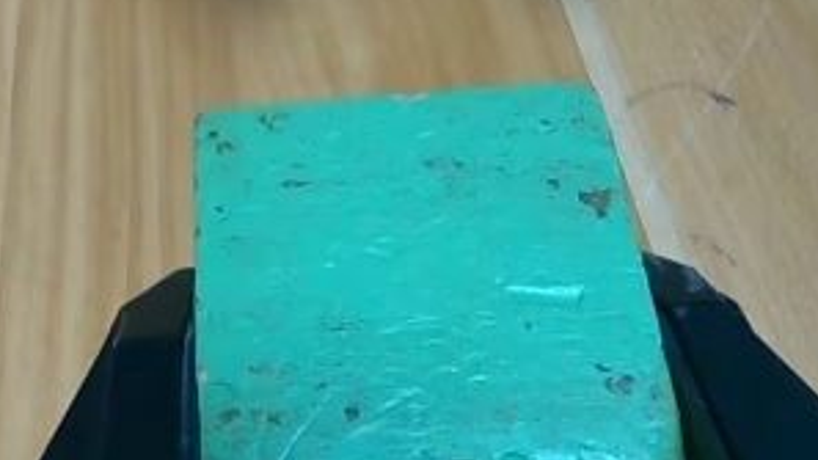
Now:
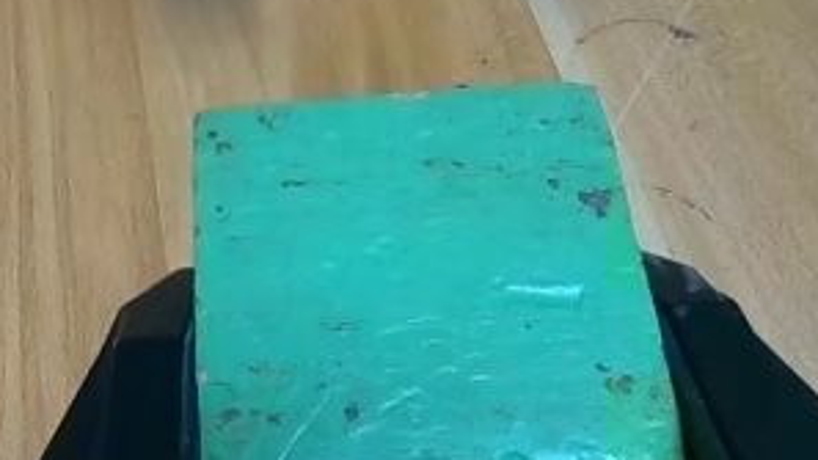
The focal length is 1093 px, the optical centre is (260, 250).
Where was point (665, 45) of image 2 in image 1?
[706, 109]
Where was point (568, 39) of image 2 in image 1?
[620, 99]
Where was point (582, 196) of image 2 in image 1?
moved
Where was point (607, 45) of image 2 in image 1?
[654, 107]
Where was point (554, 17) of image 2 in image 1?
[608, 79]
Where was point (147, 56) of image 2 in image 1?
[245, 98]
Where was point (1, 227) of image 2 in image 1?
[113, 241]
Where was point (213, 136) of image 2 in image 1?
moved
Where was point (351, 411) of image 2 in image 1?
moved
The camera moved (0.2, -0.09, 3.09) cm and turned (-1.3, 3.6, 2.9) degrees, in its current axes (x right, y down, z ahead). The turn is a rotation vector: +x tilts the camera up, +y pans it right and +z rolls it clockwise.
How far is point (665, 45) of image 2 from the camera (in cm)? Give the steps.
Same point in image 1: (706, 109)
Lens distortion: small
Corrected for the turn = (706, 109) rotated by (1.3, -3.6, -2.9) degrees = (621, 67)
Shift in x = 621 - 665 = -44 px
Pixels from centre = 621 - 260 = 361 px
Depth = (focal length * move right - pixels from centre * move ahead) / shift = (1093 * 0.2 - 361 * 3.09) / (-44) = (218.6 - 1115.49) / (-44) = -896.89 / (-44) = 20.4 cm
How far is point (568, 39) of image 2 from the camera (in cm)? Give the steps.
Same point in image 1: (620, 99)
Lens distortion: small
Corrected for the turn = (620, 99) rotated by (1.3, -3.6, -2.9) degrees = (538, 61)
Shift in x = 538 - 568 = -30 px
Pixels from centre = 538 - 260 = 278 px
Depth = (focal length * move right - pixels from centre * move ahead) / shift = (1093 * 0.2 - 278 * 3.09) / (-30) = (218.6 - 859.02) / (-30) = -640.42 / (-30) = 21.3 cm
